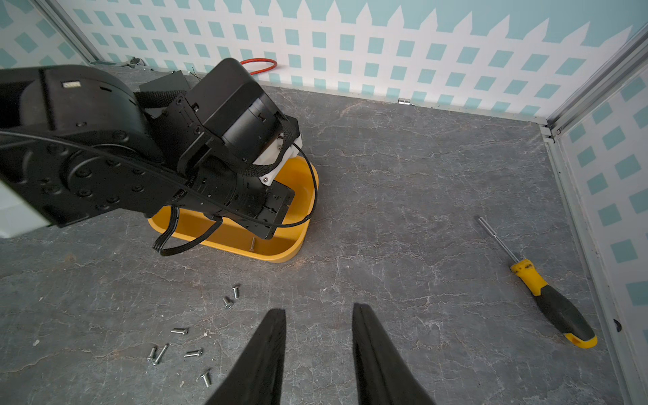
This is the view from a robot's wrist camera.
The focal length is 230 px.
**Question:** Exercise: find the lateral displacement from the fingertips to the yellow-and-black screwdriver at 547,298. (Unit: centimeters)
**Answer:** Right: 31.0 cm.

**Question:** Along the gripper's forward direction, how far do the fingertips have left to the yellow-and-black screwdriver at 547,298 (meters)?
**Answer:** 0.159 m.

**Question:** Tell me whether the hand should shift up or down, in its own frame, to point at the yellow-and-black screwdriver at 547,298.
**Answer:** Down.

